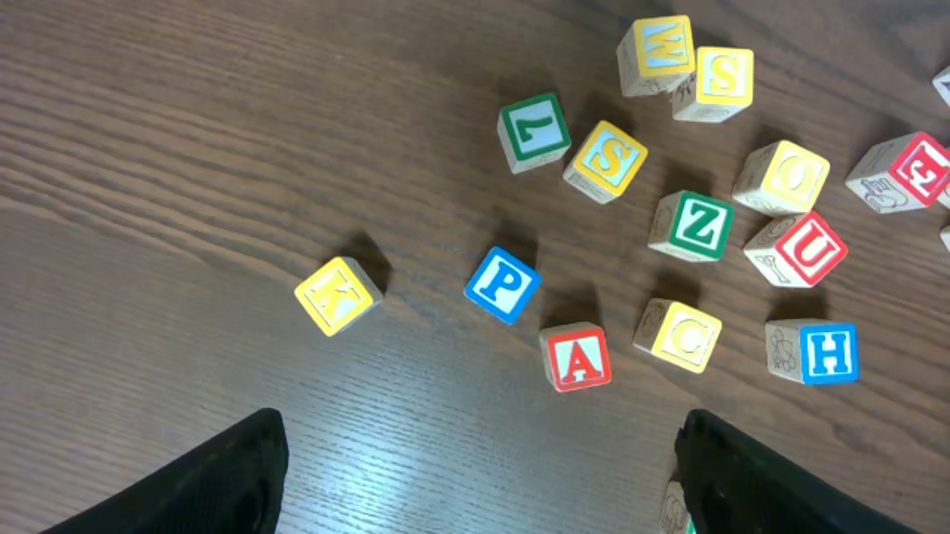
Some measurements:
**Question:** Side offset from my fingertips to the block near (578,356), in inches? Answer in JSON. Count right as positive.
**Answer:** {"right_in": 2.0}

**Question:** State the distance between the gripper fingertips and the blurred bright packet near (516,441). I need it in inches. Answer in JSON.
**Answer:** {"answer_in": null}

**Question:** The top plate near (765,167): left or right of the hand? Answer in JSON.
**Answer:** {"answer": null}

